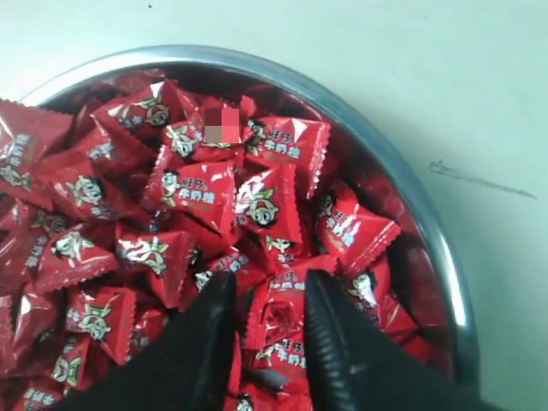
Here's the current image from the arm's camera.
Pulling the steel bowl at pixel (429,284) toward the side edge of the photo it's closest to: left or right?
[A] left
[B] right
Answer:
[B]
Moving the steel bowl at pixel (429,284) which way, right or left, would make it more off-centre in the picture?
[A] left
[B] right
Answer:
[B]
